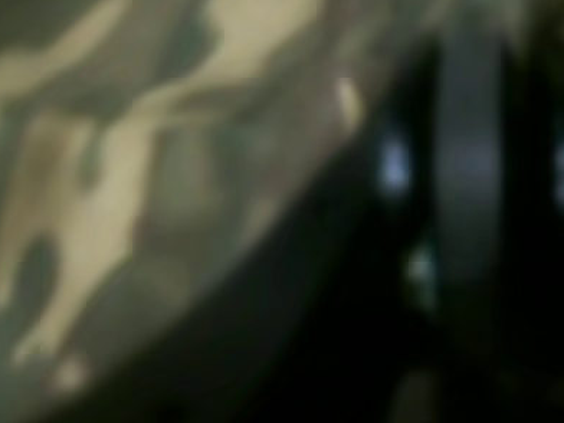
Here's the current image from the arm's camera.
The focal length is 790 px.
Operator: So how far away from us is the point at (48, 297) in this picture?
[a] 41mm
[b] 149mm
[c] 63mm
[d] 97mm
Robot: b
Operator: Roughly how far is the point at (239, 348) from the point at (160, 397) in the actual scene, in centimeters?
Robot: 0.8cm
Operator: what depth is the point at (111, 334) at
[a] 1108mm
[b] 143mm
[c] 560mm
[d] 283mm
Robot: b
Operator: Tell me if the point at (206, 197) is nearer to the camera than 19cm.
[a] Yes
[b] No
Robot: a
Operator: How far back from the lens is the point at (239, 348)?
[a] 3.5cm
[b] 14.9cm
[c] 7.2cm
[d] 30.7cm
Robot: c
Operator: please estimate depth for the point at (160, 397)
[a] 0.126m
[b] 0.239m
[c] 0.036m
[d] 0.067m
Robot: d
